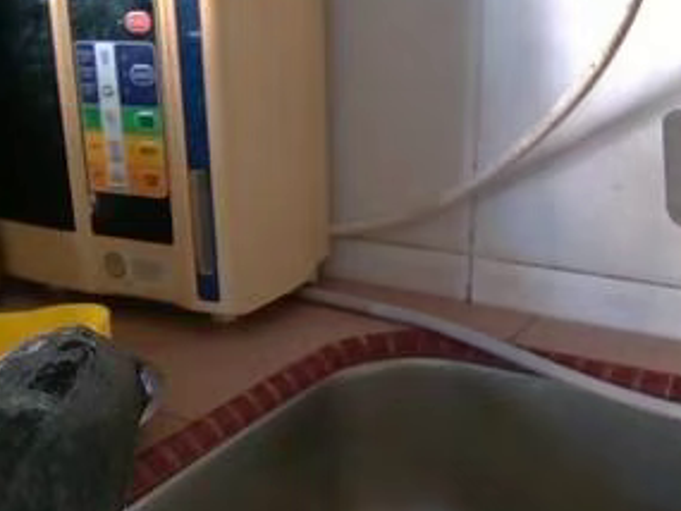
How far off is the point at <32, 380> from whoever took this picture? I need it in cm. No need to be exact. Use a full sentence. The range from the camera to the point at <32, 380> is 8 cm.
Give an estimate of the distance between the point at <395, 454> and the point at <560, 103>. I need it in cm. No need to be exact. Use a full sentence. A straight line from the point at <395, 454> to the point at <560, 103> would be 27 cm long.
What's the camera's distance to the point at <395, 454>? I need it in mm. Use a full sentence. The distance between the lens and the point at <395, 454> is 666 mm.
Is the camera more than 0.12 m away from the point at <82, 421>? No.
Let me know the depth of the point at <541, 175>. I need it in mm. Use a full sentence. From where the picture was taken, the point at <541, 175> is about 689 mm away.
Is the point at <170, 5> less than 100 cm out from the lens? Yes.
